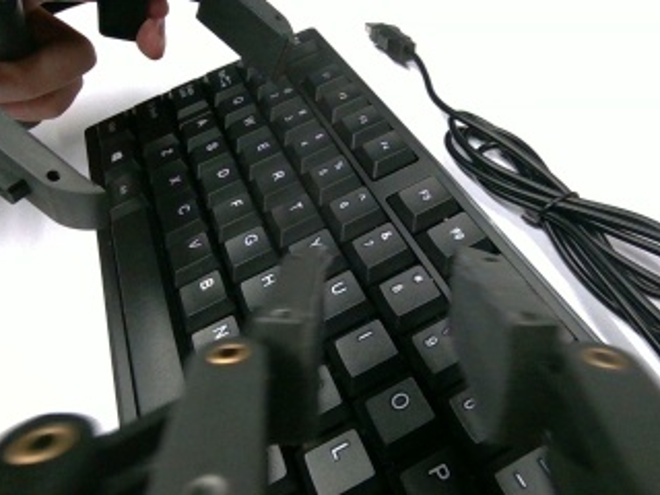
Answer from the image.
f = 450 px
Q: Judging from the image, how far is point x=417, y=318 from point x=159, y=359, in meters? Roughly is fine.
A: 0.08
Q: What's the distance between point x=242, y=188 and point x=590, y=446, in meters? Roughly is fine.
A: 0.14
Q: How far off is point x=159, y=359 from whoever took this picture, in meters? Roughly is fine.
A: 0.14
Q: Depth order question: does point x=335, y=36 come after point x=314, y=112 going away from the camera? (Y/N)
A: Y
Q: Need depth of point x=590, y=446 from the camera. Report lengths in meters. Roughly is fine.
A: 0.05
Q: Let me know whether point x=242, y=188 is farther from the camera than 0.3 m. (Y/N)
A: N
